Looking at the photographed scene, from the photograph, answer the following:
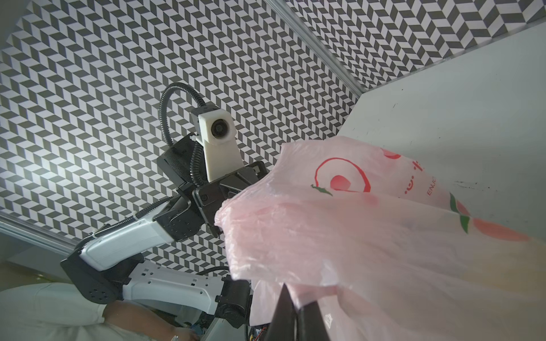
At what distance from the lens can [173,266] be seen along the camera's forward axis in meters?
0.717

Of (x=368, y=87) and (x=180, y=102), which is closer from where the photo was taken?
(x=180, y=102)

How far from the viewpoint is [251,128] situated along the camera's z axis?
0.729 m

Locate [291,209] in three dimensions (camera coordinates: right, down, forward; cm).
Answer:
(0.0, 1.5, 9.4)

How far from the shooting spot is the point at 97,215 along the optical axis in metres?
0.636

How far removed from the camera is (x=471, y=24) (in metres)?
0.392

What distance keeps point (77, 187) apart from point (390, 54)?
1.047 meters

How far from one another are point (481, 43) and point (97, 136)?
1.037m

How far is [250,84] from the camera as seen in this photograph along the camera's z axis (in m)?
0.700

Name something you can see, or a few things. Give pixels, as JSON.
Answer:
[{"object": "bag", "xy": [384, 236]}]

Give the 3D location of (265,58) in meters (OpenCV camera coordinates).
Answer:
(-0.093, -0.412, 0.697)

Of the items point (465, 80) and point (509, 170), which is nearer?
point (509, 170)

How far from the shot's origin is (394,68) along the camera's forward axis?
595 mm

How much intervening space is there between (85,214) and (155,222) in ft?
1.840

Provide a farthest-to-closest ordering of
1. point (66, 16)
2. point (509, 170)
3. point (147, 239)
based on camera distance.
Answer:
point (66, 16), point (147, 239), point (509, 170)

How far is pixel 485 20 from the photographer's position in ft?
1.225

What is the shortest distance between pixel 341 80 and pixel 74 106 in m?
0.896

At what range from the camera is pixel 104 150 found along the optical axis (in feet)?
1.995
